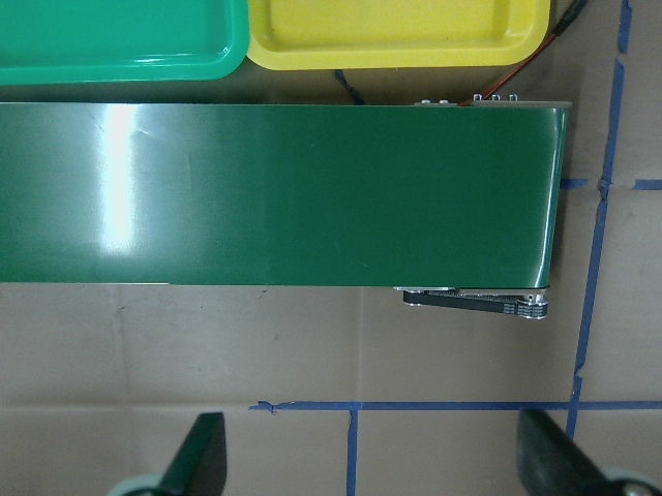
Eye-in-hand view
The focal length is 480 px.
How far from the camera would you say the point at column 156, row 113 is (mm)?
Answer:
Roughly 372 mm.
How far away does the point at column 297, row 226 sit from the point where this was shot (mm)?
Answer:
Roughly 395 mm.
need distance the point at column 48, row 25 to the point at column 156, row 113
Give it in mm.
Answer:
Roughly 154 mm.
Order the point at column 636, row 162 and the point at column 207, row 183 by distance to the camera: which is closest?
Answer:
The point at column 207, row 183.
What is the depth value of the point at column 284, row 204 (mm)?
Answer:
Roughly 391 mm.
